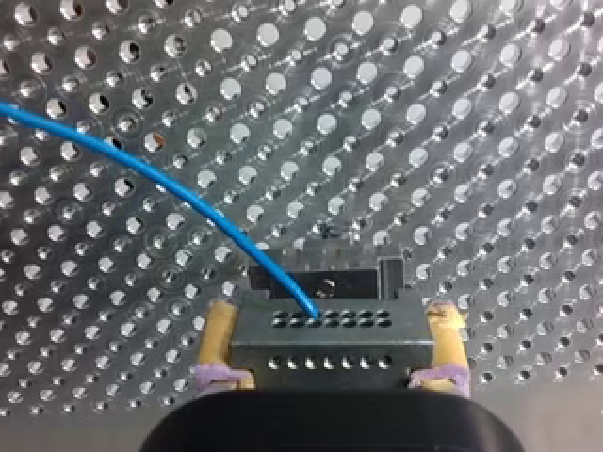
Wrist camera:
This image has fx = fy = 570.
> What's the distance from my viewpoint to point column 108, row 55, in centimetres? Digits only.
26.3
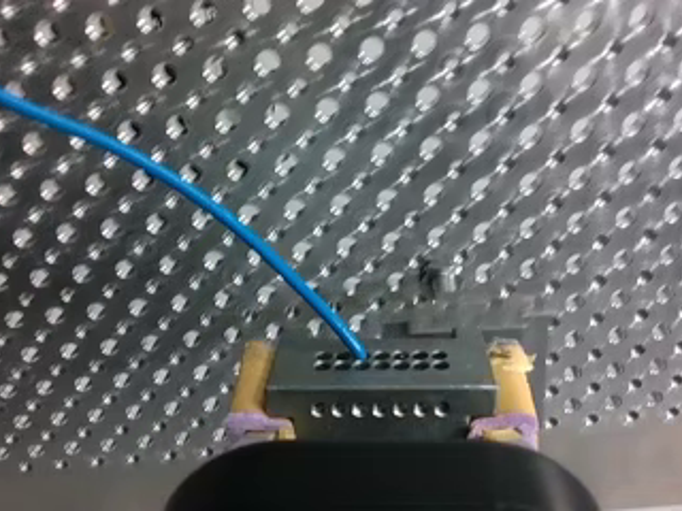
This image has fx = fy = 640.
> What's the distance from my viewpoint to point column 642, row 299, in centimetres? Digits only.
29.9
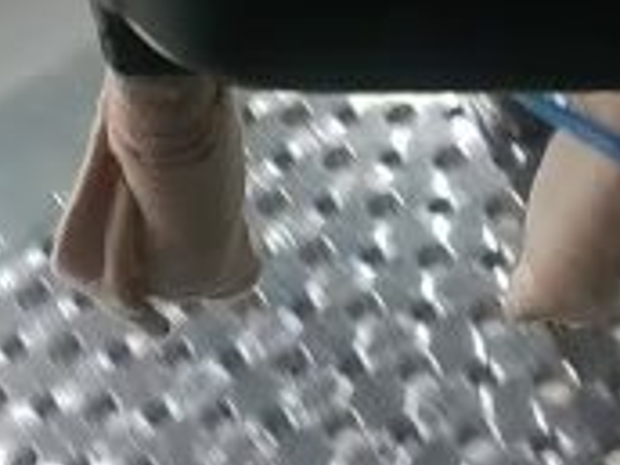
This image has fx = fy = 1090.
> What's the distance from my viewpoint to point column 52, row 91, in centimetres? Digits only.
31.3
